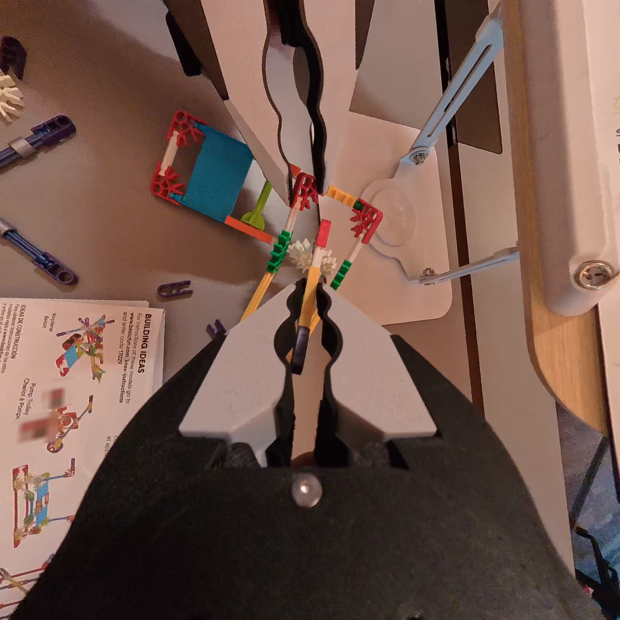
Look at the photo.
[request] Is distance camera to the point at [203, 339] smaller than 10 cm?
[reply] no
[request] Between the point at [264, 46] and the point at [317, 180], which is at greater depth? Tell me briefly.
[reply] Farther: the point at [317, 180]
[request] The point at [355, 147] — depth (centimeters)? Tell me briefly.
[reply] 27.5 cm.
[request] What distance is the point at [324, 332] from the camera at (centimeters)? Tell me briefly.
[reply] The point at [324, 332] sits about 11.1 cm away.
